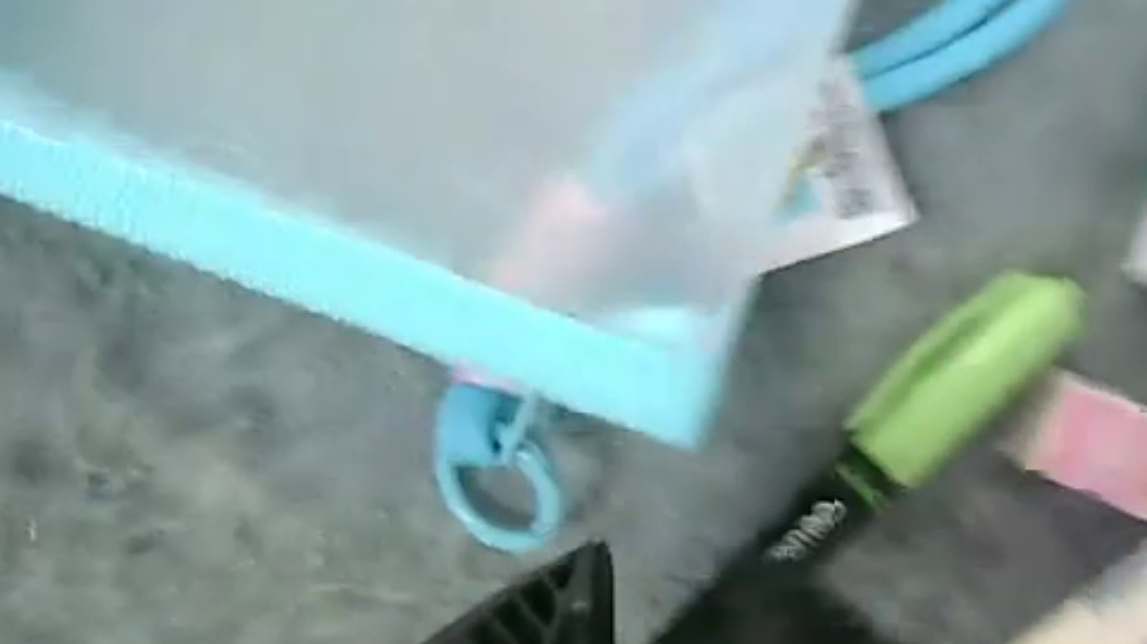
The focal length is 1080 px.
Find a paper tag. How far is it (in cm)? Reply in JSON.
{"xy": [1098, 442], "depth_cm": 16.9}
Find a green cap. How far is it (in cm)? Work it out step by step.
Location: (997, 342)
Opposite edges: (870, 458), (1063, 280)
Span in pixels = sqrt((1063 - 870)^2 + (458 - 280)^2) = 263 px
Real span: about 4.1 cm
Depth = focal length * real span / span in pixels = 1080 * 4.1 / 263 = 16.8 cm
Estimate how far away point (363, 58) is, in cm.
16.5
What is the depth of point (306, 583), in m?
0.175
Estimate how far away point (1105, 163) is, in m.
0.178
